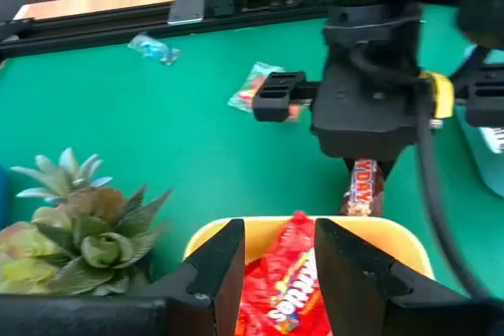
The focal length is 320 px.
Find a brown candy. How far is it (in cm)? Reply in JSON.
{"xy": [362, 204], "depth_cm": 25.7}
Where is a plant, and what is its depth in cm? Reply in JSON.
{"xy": [67, 177], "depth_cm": 22.6}
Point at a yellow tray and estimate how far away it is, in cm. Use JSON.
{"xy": [388, 235], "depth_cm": 21.7}
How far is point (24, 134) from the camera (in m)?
0.396
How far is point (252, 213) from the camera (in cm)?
29.7
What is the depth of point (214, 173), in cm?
32.7
